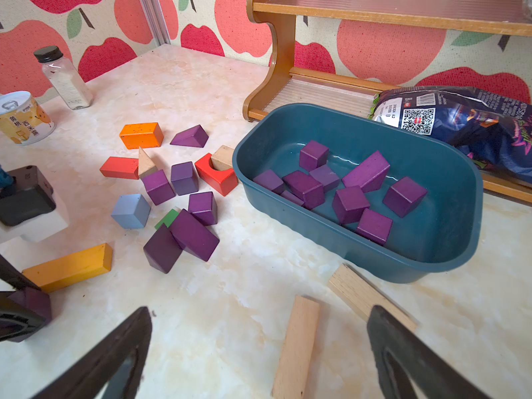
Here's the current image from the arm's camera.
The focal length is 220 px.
the yellow block seen at x=55, y=275 offset from gripper (L/R): left by 9 in
nearest to tool tip (the orange block seen at x=139, y=135 vs the purple brick seen at x=367, y=176): the purple brick
fingers to the yellow block seen at x=55, y=275 forward along the gripper's pointing direction: 5 in
